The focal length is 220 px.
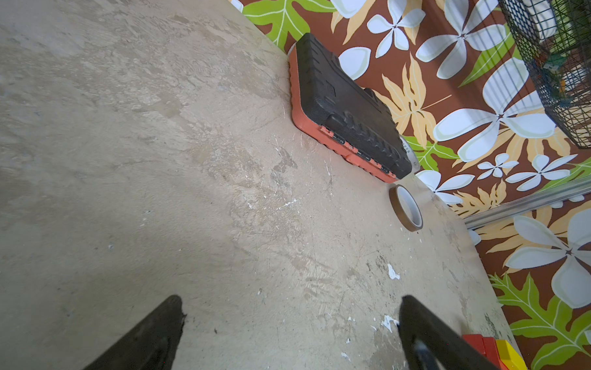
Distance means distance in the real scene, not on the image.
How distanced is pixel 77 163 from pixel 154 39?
157 mm

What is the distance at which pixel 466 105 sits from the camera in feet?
1.707

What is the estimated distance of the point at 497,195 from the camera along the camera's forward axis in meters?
0.733

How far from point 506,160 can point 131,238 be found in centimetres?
85.5

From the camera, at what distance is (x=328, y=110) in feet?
1.001

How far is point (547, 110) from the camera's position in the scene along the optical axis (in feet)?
1.498

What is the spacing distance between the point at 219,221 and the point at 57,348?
4.23 inches

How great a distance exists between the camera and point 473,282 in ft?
1.837

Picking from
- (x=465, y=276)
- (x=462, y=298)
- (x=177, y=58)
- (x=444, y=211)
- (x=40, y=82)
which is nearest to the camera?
(x=40, y=82)

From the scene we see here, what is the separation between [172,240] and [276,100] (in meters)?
0.242

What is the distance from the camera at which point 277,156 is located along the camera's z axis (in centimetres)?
27.5

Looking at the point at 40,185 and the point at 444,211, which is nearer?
the point at 40,185

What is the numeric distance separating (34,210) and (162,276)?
76mm

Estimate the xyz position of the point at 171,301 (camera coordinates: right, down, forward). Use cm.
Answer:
(-4.9, 4.3, 8.7)

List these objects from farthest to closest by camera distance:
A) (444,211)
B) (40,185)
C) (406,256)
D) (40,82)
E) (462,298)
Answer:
(444,211)
(462,298)
(406,256)
(40,82)
(40,185)

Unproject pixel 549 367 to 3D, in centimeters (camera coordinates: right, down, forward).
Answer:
(63.6, 42.9, 56.7)

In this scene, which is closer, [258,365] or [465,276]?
[258,365]

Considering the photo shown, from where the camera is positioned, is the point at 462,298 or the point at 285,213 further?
the point at 462,298

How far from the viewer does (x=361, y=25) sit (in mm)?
421

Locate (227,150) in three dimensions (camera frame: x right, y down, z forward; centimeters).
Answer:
(-7.1, -3.3, 22.7)

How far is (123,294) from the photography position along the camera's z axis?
0.422ft

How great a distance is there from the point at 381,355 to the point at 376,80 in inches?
18.59

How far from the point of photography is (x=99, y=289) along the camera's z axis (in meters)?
0.123
